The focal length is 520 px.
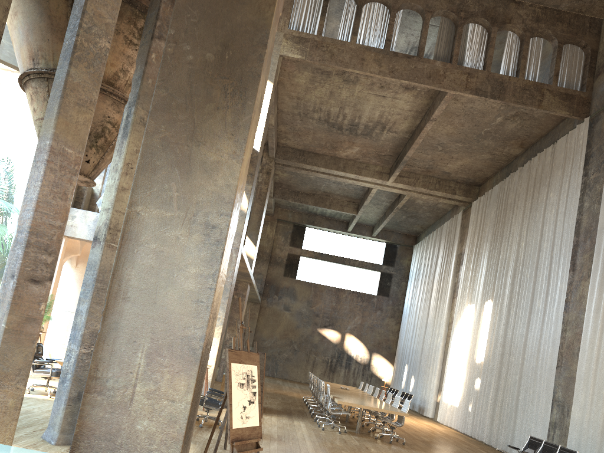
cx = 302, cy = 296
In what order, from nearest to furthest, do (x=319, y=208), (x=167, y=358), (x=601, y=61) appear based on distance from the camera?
(x=167, y=358) < (x=601, y=61) < (x=319, y=208)

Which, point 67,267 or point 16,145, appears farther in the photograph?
point 16,145

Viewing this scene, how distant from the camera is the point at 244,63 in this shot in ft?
18.6

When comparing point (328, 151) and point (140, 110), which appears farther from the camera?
point (328, 151)

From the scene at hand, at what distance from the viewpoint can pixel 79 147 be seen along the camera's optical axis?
490 centimetres

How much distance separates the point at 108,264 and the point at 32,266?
74.2 inches

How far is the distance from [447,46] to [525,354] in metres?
8.32

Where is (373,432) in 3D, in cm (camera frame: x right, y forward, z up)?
(182, 1315, -345)

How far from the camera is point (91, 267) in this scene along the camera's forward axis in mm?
6559

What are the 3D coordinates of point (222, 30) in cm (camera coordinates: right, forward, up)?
(-87, 569, 292)

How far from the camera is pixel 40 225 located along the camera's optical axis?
185 inches

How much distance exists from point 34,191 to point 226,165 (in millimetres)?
1883

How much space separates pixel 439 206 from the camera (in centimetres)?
2368

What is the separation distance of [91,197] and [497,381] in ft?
41.9

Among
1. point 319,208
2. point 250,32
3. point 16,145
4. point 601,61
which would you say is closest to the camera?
point 250,32

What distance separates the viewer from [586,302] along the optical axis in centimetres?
1169

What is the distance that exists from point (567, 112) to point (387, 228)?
53.1 ft

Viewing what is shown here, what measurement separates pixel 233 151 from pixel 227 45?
1.21 m

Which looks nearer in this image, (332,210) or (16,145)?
(332,210)

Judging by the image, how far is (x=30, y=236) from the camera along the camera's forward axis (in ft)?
15.2

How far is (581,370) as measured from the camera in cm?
1107

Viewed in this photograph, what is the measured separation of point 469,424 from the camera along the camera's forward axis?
16.4 meters

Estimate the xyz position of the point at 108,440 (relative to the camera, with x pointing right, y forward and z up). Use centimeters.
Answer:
(-194, 521, -144)
